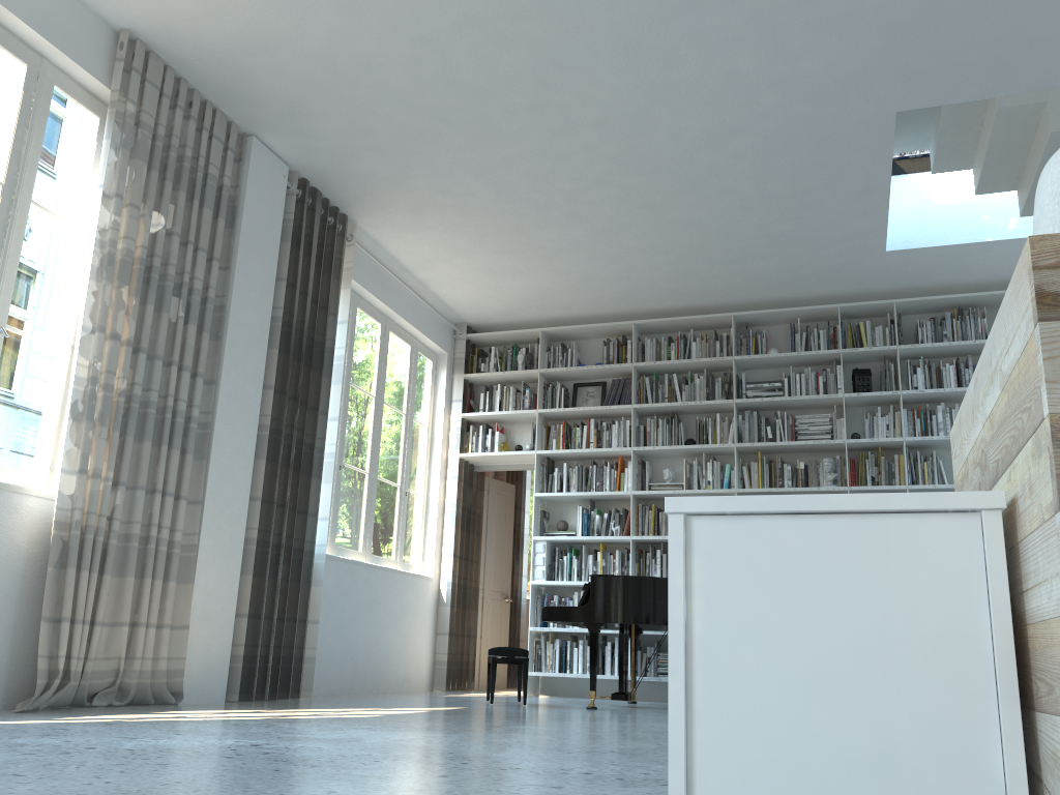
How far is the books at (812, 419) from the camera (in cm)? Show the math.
Endpoints: (795, 419), (832, 417)
Actual span: about 29.9 cm
Span in the image = sqrt((832 - 795)^2 + (419 - 417)^2) = 37 px
Focal length: about 920 px
Depth = focal length * actual span / span in the image = 920 * 29.9 / 37 = 743.5 cm
